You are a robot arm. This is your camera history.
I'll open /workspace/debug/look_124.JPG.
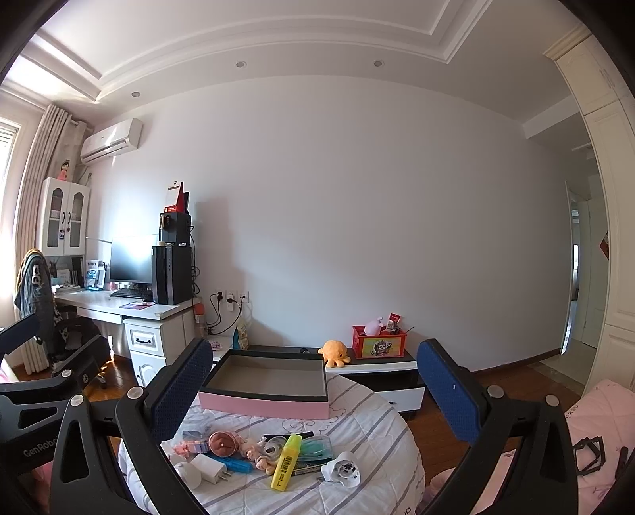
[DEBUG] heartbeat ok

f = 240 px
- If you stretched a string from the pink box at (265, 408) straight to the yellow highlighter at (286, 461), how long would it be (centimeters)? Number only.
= 17
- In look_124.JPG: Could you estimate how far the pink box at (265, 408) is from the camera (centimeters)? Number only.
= 44
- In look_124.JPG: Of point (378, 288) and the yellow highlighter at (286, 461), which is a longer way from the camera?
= point (378, 288)
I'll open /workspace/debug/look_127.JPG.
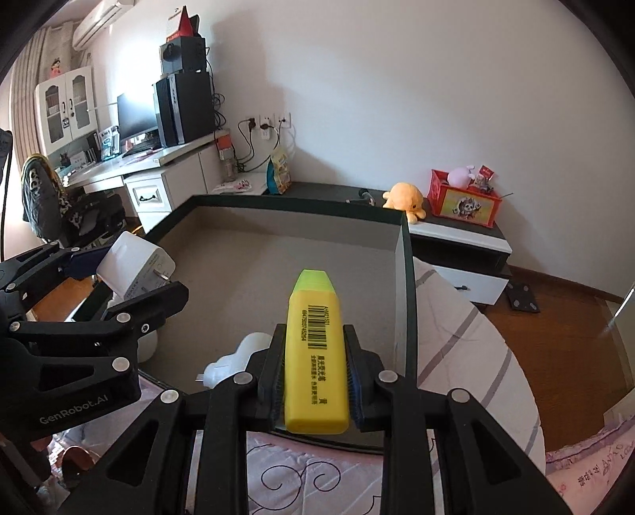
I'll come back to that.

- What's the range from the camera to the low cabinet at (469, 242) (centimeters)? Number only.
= 85
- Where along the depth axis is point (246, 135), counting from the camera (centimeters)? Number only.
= 114
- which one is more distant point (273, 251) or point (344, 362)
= point (273, 251)
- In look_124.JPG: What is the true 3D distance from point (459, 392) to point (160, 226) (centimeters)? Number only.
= 166
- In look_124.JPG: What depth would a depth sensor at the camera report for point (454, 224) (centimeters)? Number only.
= 166
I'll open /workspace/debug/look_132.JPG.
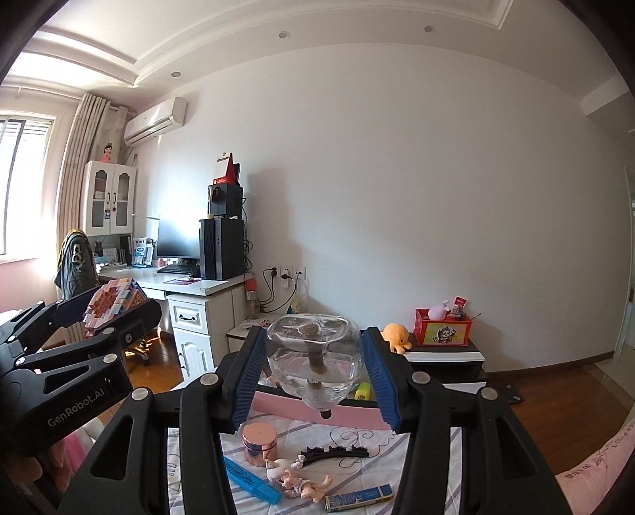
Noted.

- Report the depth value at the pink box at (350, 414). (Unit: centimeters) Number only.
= 33
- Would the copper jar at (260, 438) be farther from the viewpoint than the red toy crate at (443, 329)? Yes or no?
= no
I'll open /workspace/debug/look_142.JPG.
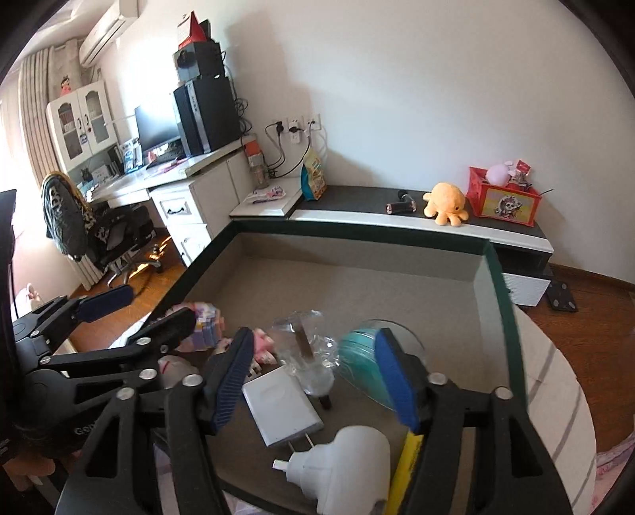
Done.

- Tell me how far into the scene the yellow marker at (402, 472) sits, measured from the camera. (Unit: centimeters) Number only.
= 10
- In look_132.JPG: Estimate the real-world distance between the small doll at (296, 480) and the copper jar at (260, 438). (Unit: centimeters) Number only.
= 7
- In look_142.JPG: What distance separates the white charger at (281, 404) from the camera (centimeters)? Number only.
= 14
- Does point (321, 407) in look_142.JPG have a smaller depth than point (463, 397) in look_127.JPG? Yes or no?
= no
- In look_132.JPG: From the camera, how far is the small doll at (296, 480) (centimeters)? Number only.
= 20
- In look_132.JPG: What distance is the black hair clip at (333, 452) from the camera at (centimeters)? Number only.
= 27
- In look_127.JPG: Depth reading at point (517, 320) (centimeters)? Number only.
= 100
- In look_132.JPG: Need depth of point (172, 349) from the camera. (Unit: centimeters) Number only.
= 187
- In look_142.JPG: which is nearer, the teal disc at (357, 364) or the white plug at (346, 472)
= white plug
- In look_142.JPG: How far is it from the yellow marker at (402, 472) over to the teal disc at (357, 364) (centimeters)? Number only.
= 8
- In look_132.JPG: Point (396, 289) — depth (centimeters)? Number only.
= 147
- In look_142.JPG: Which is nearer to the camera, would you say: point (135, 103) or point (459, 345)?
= point (459, 345)
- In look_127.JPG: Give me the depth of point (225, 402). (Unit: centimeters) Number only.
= 6
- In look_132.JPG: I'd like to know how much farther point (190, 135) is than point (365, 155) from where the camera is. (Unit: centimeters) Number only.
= 29
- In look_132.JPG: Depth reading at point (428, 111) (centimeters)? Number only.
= 127
